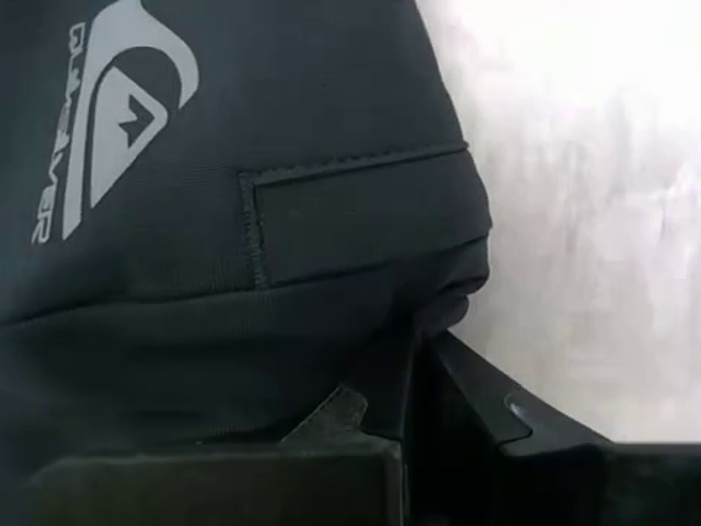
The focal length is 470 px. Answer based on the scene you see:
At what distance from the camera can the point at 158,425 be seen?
125 mm

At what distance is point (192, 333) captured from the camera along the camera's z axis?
0.112 meters

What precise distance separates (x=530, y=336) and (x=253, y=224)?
0.071 metres

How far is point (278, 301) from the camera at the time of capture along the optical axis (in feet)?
0.343

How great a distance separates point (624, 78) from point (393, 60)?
0.053m

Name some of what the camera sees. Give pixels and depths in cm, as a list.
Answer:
- cloth (355, 304): 10.6 cm
- grey logo (114, 108): 11.4 cm

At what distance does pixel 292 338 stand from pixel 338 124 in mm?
49

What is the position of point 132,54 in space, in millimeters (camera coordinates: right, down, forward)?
(-51, -49, 113)

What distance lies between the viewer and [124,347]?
0.117 meters

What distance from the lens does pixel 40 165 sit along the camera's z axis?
0.123 metres

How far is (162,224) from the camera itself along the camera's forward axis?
0.109m

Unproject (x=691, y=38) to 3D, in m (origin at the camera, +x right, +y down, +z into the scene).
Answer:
(0.076, -0.050, 0.101)

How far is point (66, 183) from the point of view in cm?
11.7

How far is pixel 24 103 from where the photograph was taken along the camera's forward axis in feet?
0.417

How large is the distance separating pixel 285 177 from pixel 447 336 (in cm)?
4.9
